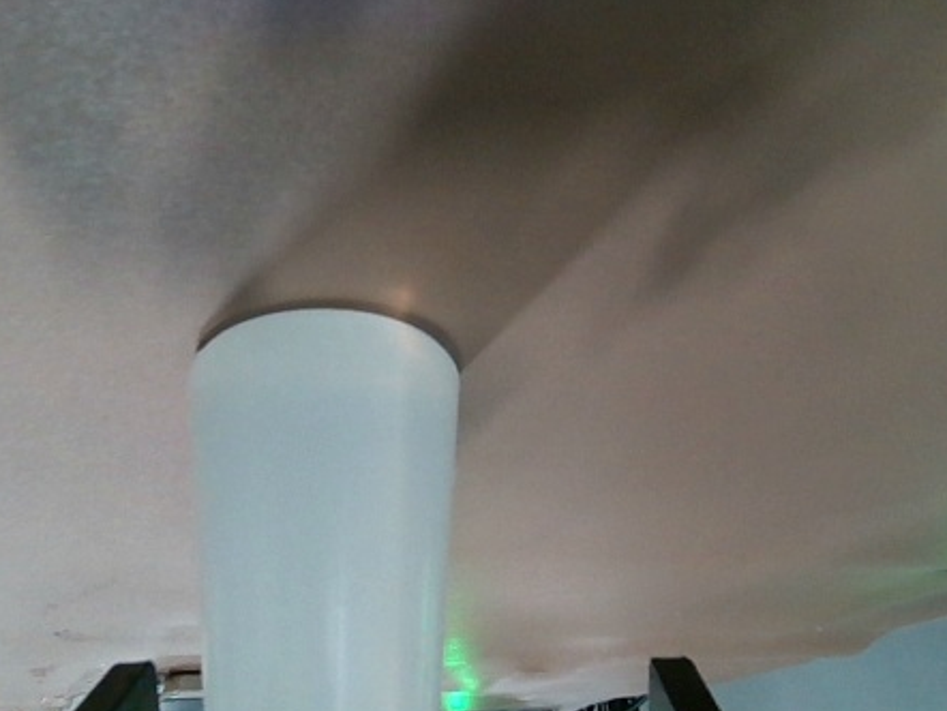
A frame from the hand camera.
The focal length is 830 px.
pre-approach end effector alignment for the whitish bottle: 1.8 centimeters to the left, 0.1 centimeters up
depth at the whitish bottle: 18.3 centimeters
